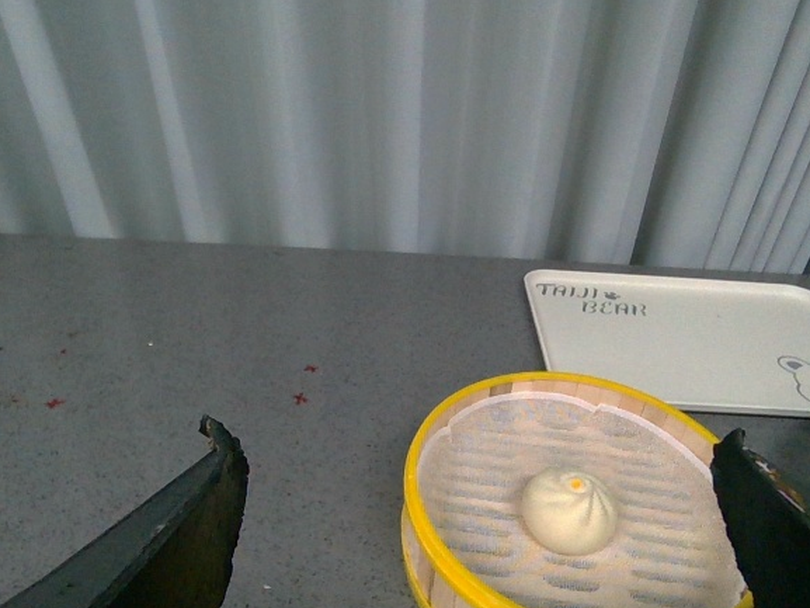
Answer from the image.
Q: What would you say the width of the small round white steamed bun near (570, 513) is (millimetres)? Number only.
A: 58
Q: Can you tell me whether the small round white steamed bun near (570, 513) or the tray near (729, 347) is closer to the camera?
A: small round white steamed bun
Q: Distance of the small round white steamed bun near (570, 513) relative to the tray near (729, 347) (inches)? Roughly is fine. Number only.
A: 15
